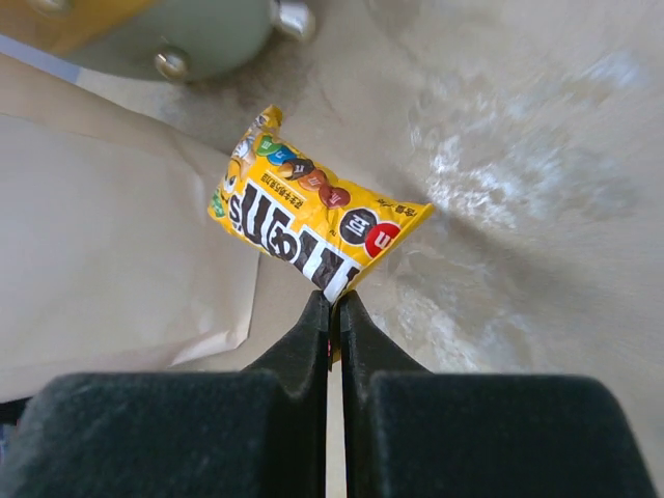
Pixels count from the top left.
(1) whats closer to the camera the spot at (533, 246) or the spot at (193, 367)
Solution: spot at (533, 246)
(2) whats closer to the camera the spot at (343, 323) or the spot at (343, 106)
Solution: spot at (343, 323)
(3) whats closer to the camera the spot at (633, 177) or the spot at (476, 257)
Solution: spot at (633, 177)
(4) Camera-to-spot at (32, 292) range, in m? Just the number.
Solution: 0.192
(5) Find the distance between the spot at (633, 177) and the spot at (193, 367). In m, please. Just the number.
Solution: 0.322
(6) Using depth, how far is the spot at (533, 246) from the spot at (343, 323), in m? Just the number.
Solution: 0.126
